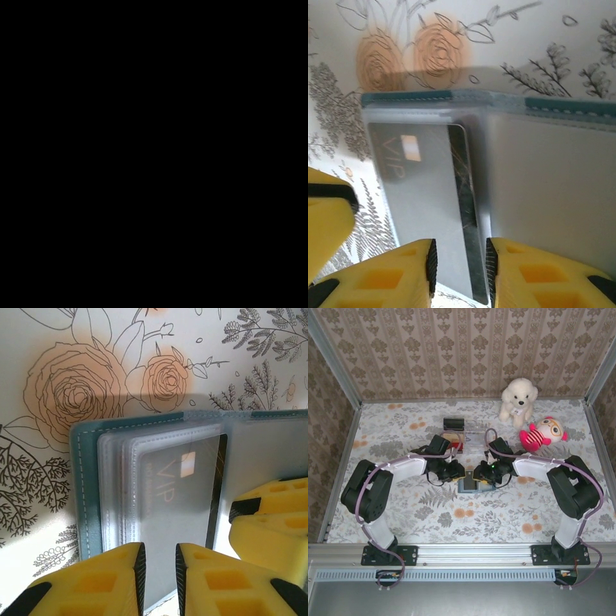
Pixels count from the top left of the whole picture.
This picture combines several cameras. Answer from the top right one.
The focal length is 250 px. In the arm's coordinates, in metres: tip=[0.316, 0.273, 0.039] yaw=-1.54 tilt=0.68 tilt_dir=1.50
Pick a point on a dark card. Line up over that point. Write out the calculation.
Dark card: at (421, 204)
Where the gripper would land: (475, 235)
Error right in the image ≈ -0.030 m
Error up in the image ≈ 0.003 m
Image right, in the arm's axes = (cos(yaw), sin(yaw)) = (cos(-1.54), sin(-1.54)) = (0.031, -1.000)
Image up, in the arm's axes = (-sin(yaw), cos(yaw)) = (1.000, 0.031)
Move = error right * image right + error up * image up = -0.030 * (0.031, -1.000) + 0.003 * (1.000, 0.031) = (0.002, 0.030) m
New position = tip + move = (0.316, 0.273) + (0.002, 0.030) = (0.318, 0.303) m
Distance to move = sqrt(0.002^2 + 0.030^2) = 0.030 m
Lined up before the move (within 0.02 m)? 0.030 >= 0.02, so no
